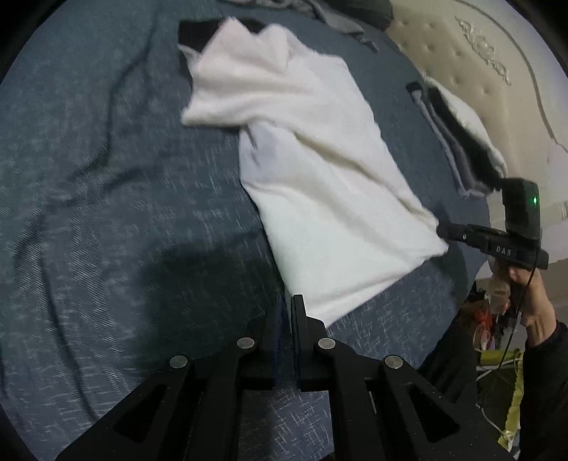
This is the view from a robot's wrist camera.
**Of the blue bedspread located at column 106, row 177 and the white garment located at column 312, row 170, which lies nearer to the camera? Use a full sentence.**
Between the blue bedspread located at column 106, row 177 and the white garment located at column 312, row 170, the one more in the foreground is the blue bedspread.

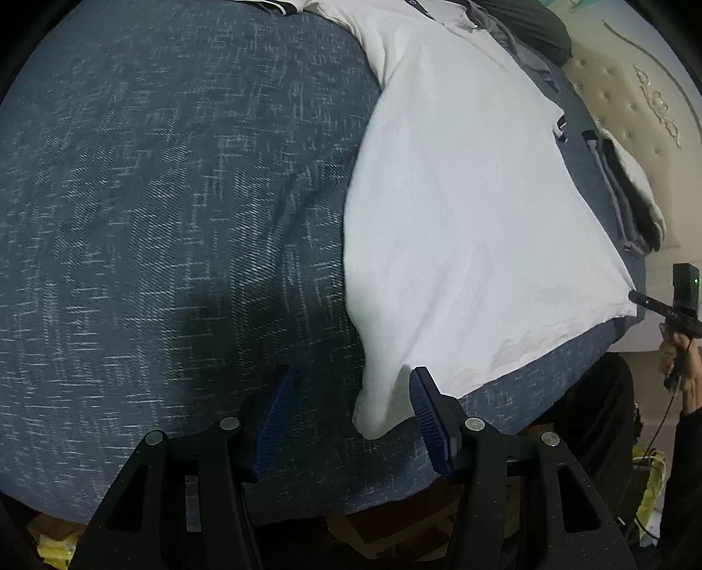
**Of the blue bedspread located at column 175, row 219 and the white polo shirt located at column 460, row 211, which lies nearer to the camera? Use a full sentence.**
Between the blue bedspread located at column 175, row 219 and the white polo shirt located at column 460, row 211, the one more in the foreground is the blue bedspread.

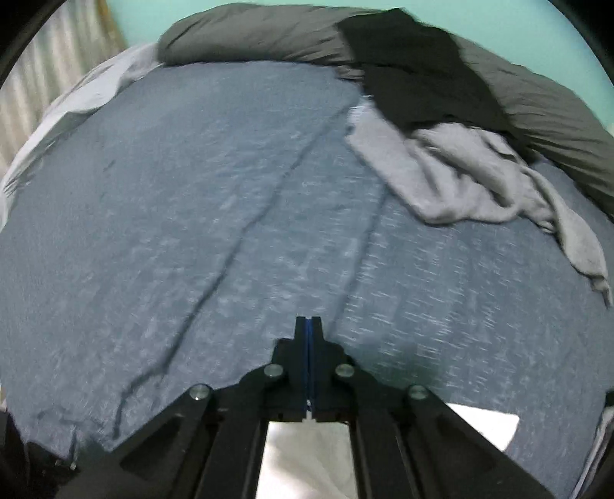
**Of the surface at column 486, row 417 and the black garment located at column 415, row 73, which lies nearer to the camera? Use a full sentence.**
Between the surface at column 486, row 417 and the black garment located at column 415, row 73, the one more in the foreground is the surface at column 486, row 417.

